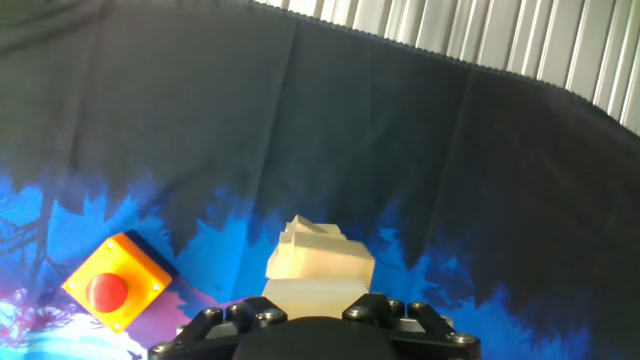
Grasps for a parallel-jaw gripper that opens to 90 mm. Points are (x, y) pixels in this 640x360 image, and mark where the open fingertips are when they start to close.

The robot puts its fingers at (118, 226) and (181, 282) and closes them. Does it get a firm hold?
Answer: No

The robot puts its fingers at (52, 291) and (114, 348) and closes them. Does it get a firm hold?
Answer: No

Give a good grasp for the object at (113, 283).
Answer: [[84, 256], [143, 317]]

